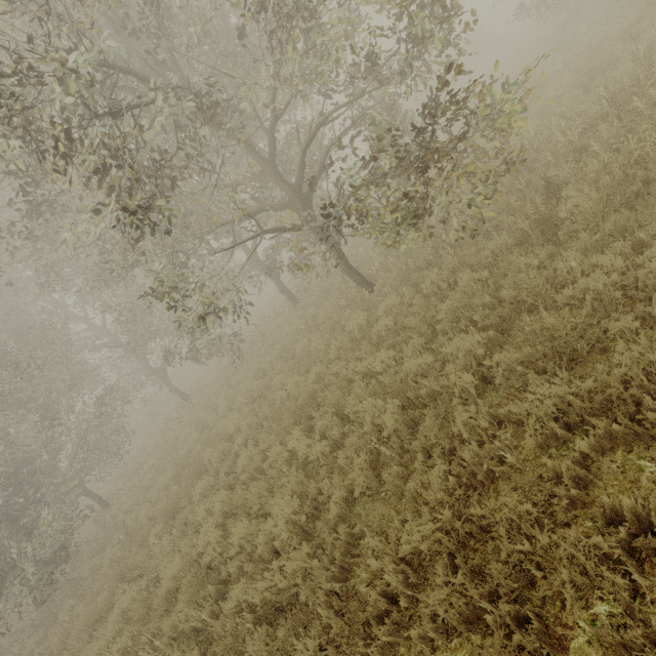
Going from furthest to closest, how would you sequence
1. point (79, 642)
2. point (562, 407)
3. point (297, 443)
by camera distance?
point (79, 642) > point (297, 443) > point (562, 407)

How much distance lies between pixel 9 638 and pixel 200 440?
9.47 meters

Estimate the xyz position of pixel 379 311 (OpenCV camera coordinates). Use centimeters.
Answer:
(122, -40, 773)

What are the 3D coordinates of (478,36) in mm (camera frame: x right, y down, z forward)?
(11073, -21504, 24188)

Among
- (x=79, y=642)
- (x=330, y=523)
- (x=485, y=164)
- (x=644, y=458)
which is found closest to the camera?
(x=644, y=458)

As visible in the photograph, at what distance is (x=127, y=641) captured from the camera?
620cm

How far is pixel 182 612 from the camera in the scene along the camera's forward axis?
5422 millimetres

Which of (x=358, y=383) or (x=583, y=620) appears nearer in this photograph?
(x=583, y=620)

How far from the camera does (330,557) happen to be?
4.35m

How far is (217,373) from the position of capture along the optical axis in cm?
1838

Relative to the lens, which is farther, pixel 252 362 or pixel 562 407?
pixel 252 362

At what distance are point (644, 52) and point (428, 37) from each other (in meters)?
5.22

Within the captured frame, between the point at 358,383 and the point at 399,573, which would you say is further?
the point at 358,383

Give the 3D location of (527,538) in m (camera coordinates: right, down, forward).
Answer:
(1.87, 1.98, 3.08)

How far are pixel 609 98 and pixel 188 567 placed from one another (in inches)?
515

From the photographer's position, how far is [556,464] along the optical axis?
10.1 ft

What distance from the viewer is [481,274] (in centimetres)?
626

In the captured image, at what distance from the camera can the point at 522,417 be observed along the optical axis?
12.0ft

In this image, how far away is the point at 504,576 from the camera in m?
2.80

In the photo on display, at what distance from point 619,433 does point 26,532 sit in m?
16.3

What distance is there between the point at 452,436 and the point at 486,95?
491cm

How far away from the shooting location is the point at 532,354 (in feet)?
12.7

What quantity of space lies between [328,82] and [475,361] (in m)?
5.75
